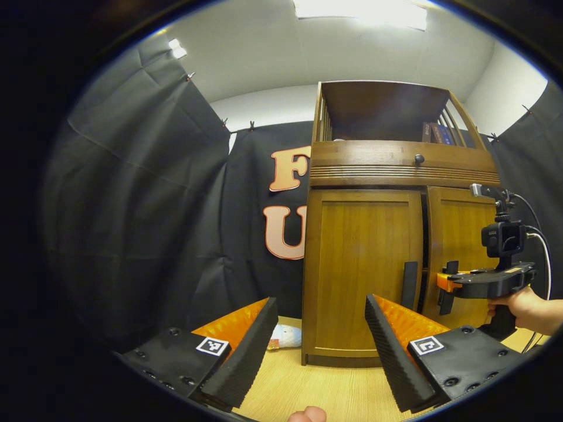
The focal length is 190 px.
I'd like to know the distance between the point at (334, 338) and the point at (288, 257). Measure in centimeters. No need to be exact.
Approximately 58cm.
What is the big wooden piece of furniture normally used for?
Storing things such as shoes
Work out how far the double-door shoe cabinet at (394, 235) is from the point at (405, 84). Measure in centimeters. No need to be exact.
Somewhere around 72cm.
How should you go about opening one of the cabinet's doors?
Grip the door's dark handle firmly and pull it slowly, keeping clear of the other gripper and the person's hand.
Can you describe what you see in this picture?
A wooden cabinet with two doors stands on a light wood floor in front of black curtains with orange-edged letters, with gripper jaws in the foreground and a hand holding another gripper device at the right.
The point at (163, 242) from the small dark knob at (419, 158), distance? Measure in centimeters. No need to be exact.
Roughly 98cm in a straight line.
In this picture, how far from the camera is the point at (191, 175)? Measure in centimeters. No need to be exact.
Close to 90cm.
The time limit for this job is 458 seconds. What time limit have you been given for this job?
I have been given a time limit of 458 seconds.
